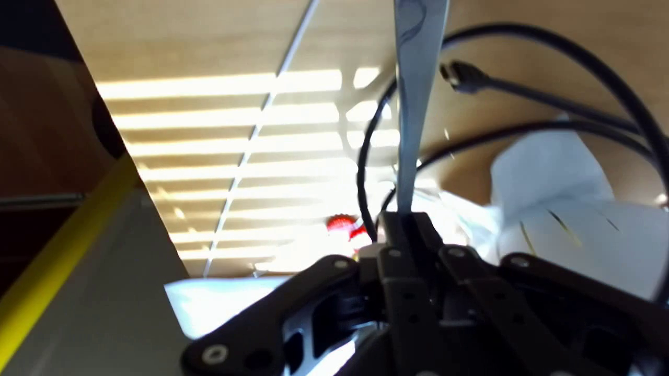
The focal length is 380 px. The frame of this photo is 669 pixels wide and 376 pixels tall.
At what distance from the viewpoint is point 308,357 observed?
10.5 cm

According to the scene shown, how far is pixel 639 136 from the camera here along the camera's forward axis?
0.327 metres

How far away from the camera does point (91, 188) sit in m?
1.307

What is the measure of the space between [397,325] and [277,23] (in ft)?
0.768

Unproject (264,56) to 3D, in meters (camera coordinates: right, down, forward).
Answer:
(-0.052, -0.096, 0.276)

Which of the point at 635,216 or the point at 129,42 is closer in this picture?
the point at 129,42

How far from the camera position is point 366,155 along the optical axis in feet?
1.078

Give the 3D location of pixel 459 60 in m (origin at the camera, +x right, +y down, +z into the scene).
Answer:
(0.090, -0.096, 0.282)

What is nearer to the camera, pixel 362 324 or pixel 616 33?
pixel 362 324

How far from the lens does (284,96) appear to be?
29.7 cm

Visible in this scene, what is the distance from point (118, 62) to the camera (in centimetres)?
27.4

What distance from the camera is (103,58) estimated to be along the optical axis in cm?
27.2

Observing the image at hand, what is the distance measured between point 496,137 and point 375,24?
0.141 meters

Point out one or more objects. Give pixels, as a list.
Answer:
- silver spoon (415, 100)

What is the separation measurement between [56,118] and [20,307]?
725 mm

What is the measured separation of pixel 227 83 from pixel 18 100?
116.3cm

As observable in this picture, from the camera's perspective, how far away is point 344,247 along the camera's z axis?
0.399 m

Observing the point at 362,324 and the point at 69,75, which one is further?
the point at 69,75
